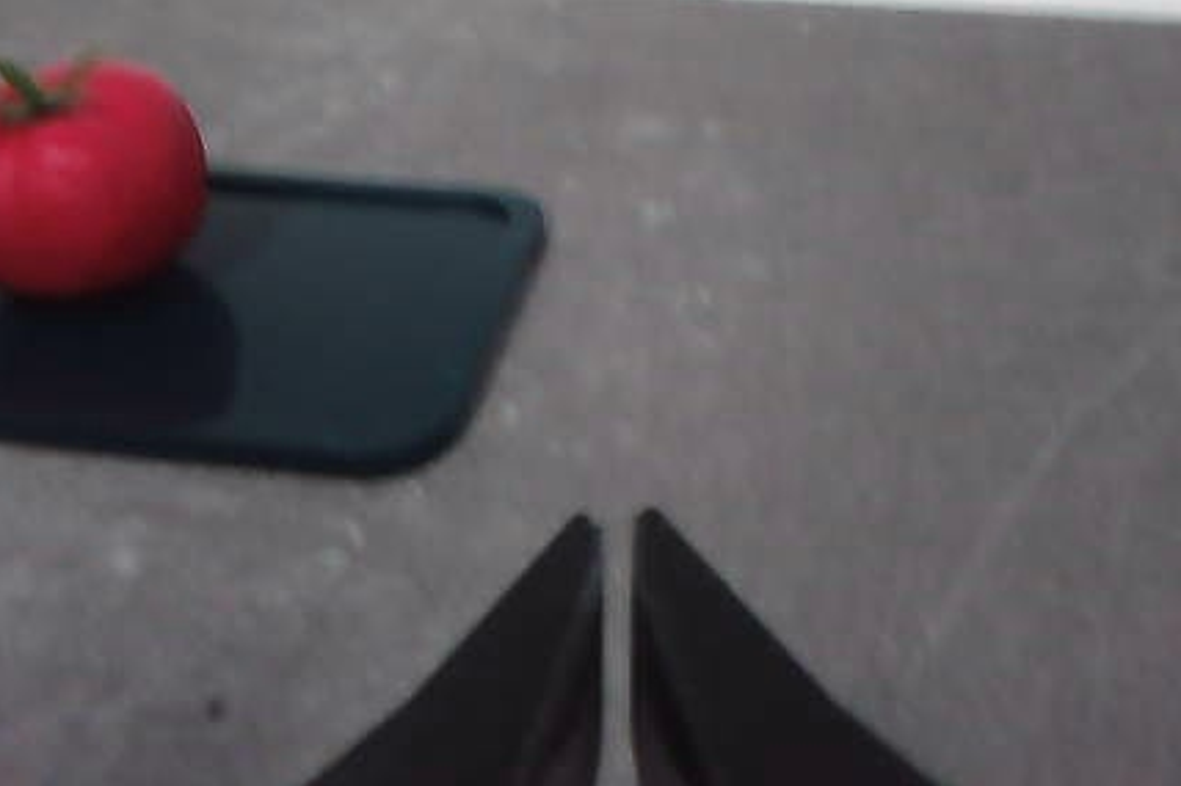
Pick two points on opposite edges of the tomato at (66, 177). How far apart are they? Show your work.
Actual size ≈ 7.4 cm
Endpoints: (66, 64), (66, 296)
Apparent size = 296 - 64 = 232 px
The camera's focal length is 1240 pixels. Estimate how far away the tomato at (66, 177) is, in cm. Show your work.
Distance from the camera = focal length * actual size / apparent size = 1240 * 7.4 / 232 = 39.6 cm
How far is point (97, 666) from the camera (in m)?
0.276
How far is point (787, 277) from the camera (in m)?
0.432
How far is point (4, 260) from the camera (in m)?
0.375
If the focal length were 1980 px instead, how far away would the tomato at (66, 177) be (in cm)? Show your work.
Distance from the camera = focal length * actual size / apparent size = 1980 * 7.4 / 232 = 63.2 cm
